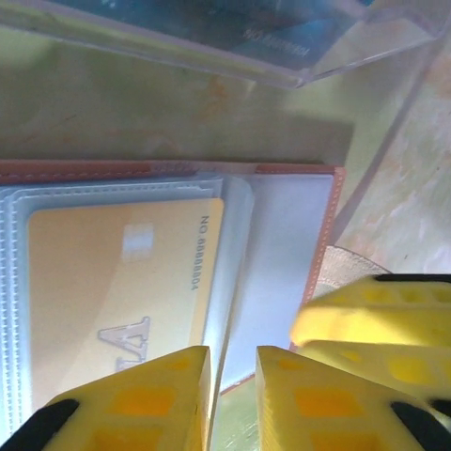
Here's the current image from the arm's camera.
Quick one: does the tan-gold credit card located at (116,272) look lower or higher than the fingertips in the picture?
higher
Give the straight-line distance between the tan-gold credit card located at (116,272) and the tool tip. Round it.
0.03 m
